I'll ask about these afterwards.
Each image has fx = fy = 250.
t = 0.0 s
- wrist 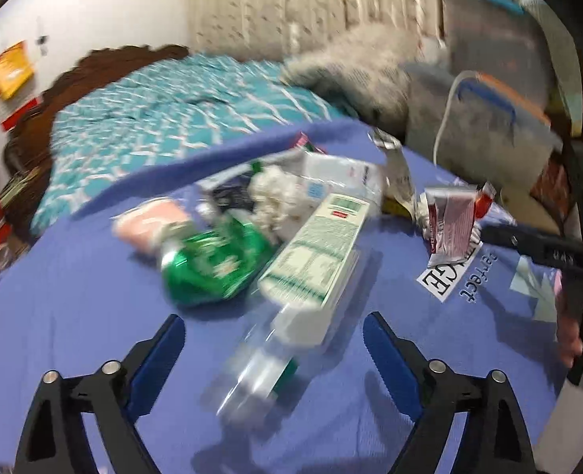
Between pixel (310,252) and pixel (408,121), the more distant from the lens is pixel (408,121).
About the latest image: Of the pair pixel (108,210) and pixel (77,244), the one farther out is pixel (108,210).
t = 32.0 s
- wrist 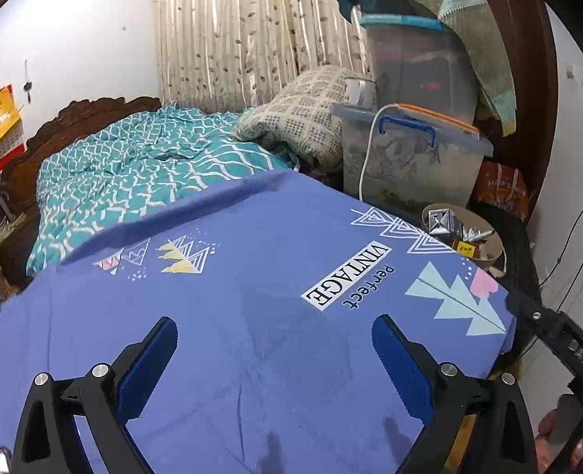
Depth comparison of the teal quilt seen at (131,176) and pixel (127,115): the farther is pixel (127,115).
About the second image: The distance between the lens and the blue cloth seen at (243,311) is 11.3 in.
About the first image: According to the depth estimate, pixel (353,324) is 7.6 in from the camera.
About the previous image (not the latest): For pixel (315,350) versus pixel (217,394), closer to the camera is pixel (217,394).
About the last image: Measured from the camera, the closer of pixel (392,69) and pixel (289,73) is pixel (392,69).
